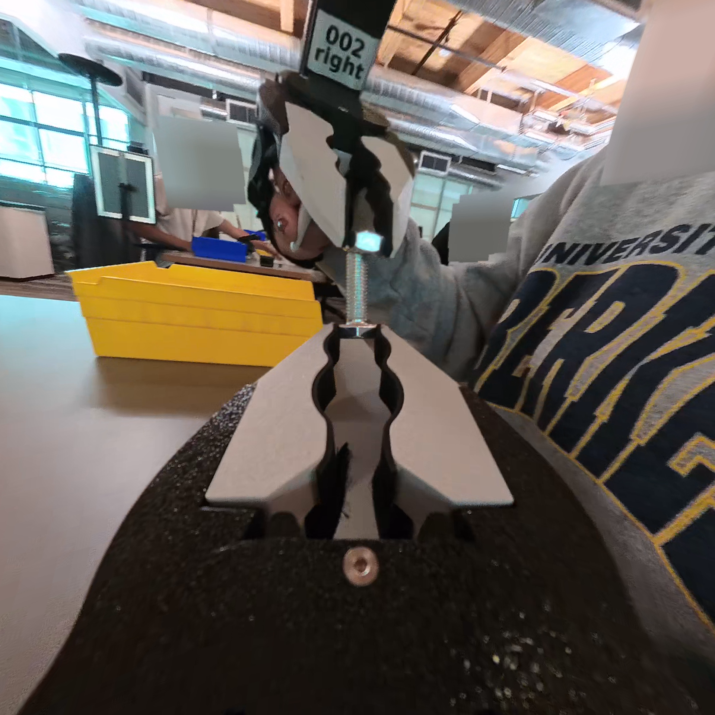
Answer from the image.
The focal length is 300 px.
Ranking the spot at pixel (394,126) and the spot at pixel (248,232) by depth, the farther comes out as the spot at pixel (394,126).
From the look of it, the spot at pixel (80,184) is 159 cm from the camera.
The nearer to the camera, of the spot at pixel (156,63) and the spot at pixel (6,367), is the spot at pixel (6,367).
The image puts the spot at pixel (48,165) at a depth of 422 cm.
A string stretched from the spot at pixel (260,176) to the spot at pixel (394,126) would measure 559 cm.
Along the camera's viewing axis, the spot at pixel (260,176) is 19 cm out.
Taking depth into account, the spot at pixel (80,184) and the spot at pixel (48,165) are 429 cm apart.
